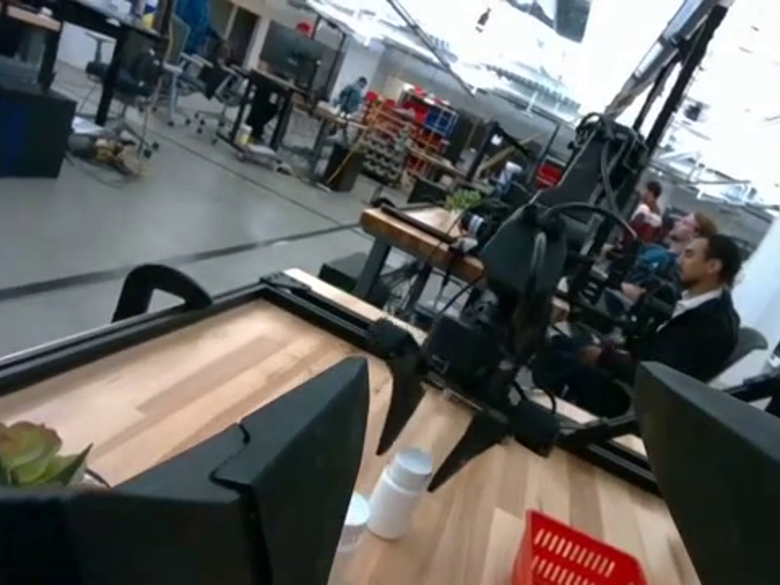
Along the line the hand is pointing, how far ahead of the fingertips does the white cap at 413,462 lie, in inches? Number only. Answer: 10.7
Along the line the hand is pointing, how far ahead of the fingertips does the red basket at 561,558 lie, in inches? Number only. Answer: 10.1
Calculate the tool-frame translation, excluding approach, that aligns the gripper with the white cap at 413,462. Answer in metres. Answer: 0.051 left, then 0.225 down
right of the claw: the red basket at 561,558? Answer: Yes.
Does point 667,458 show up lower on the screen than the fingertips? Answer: Yes.
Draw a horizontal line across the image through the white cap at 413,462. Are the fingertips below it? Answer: No.
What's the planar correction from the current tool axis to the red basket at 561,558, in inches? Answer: 3.0 right, then 12.4 down
